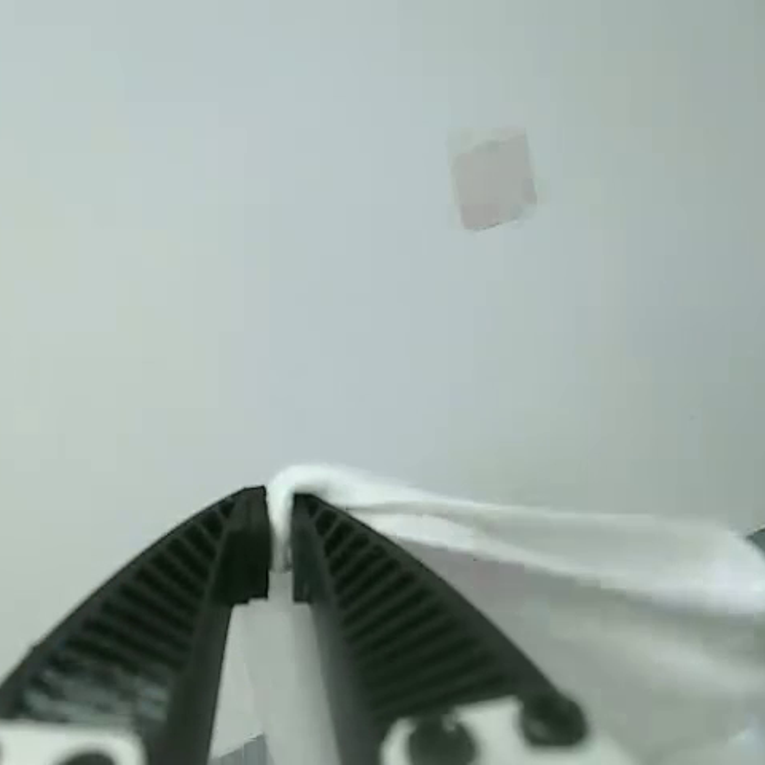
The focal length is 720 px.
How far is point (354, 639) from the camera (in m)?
0.09
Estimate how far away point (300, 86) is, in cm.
46.8
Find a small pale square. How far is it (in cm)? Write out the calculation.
Pixel: (494, 179)
Endpoints: (487, 137), (500, 224)
Apparent size = √((500 − 487)² + (224 − 137)²) = 88 px
Real size ≈ 6.0 cm
Depth = focal length × real size / apparent size = 720 × 6.0 / 88 = 49.1 cm
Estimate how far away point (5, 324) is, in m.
0.47
